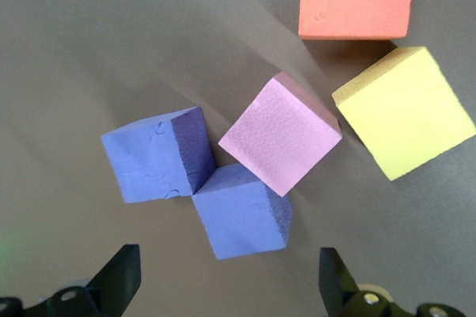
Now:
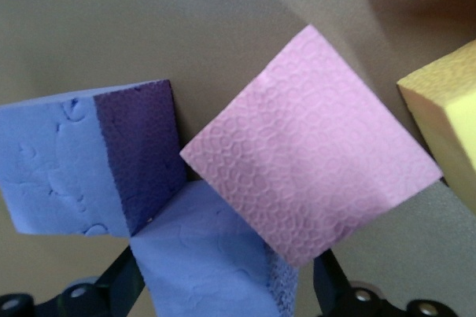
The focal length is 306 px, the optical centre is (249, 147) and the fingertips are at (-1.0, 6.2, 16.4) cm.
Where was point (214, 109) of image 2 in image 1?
[229, 121]
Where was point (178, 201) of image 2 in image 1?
[214, 177]
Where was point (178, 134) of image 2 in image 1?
[208, 139]
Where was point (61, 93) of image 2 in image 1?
[141, 120]
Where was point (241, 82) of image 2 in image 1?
[244, 103]
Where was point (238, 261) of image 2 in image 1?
[253, 200]
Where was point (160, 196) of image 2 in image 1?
[203, 175]
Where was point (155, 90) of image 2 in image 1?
[194, 113]
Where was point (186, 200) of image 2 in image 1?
[218, 176]
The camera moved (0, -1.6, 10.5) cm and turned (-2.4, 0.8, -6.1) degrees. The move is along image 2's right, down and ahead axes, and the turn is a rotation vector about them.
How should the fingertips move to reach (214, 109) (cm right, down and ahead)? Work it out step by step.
In image 1: (229, 121)
Lens distortion: small
Corrected for the turn = (229, 121) rotated by (2.4, -0.8, 6.1) degrees = (228, 106)
Shift in x = 228 - 214 = 14 px
Pixels from centre = 228 - 249 = -21 px
Depth = (focal length * move right - pixels from centre * move ahead) / shift = (306 * 0 - (-21) * 10.5) / 14 = (0 - (-220.5)) / 14 = 220.5 / 14 = 15.8 cm
Right of the camera = (x - centre x) * depth / focal length = (214 - 249) * 15.8 / 306 = -1.8 cm
Down from the camera = (y - centre y) * depth / focal length = (109 - 147) * 15.8 / 306 = -2.0 cm
From the fingertips = (right, down, depth) - fingertips = (-1.8, -2.0, 15.8) - (-1.0, 6.2, 16.4) = (-0.8, -8.2, -0.6) cm
Between the fingers? no
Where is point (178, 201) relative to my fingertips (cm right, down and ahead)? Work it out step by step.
In image 1: (214, 177)
Lens distortion: small
Corrected for the turn = (214, 177) rotated by (2.4, -0.8, 6.1) degrees = (207, 160)
Shift in y = 160 - 201 = -41 px
Pixels from centre = 160 - 147 = 13 px
Depth = (focal length * move down - pixels from centre * move ahead) / shift = (306 * (-1.6) - 13 * 10.5) / (-41) = (-489.6 - 136.5) / (-41) = -626.1 / (-41) = 15.3 cm
Right of the camera = (x - centre x) * depth / focal length = (178 - 249) * 15.3 / 306 = -3.5 cm
Down from the camera = (y - centre y) * depth / focal length = (201 - 147) * 15.3 / 306 = 2.7 cm
From the fingertips = (right, down, depth) - fingertips = (-3.5, 2.7, 15.3) - (-1.0, 6.2, 16.4) = (-2.5, -3.5, -1.1) cm
Between the fingers? no
